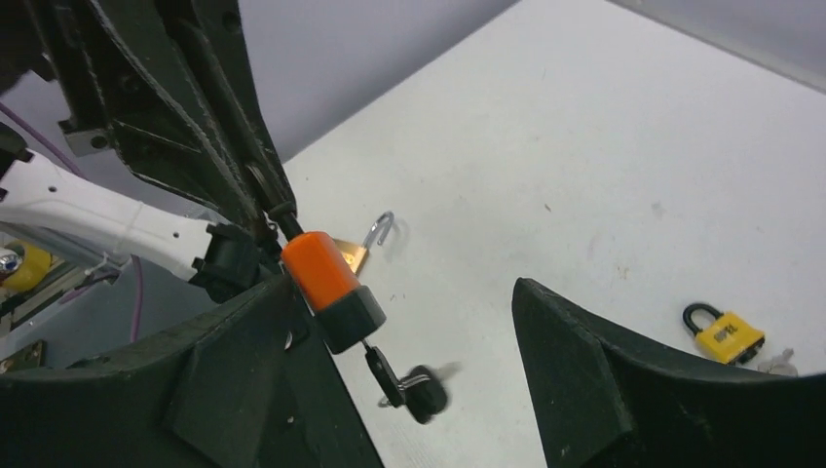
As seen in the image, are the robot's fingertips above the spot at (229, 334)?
yes
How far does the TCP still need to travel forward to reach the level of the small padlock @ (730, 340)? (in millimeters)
96
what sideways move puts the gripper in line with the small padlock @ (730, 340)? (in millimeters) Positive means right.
310
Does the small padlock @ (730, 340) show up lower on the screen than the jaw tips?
yes
